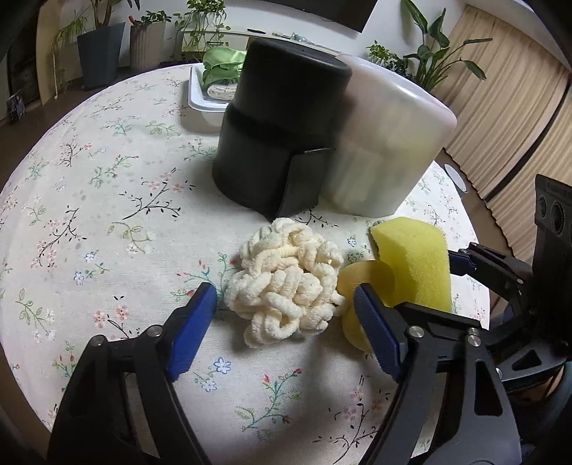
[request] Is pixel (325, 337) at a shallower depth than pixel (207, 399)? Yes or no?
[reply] no
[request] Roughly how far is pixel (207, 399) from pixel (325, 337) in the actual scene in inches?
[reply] Pixel (325, 337) lies at a distance from pixel (207, 399) of about 3.1 inches.
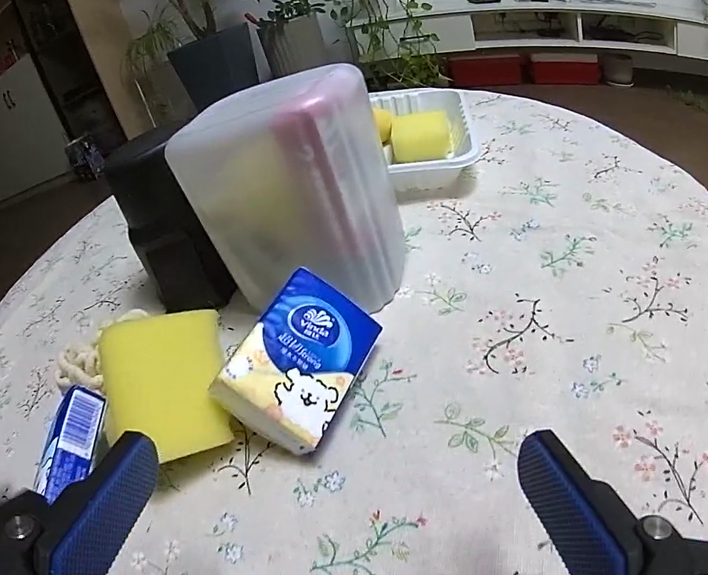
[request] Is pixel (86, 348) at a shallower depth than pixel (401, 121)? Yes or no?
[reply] yes
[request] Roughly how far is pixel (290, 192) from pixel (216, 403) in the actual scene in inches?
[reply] Pixel (216, 403) lies at a distance from pixel (290, 192) of about 4.1 inches.
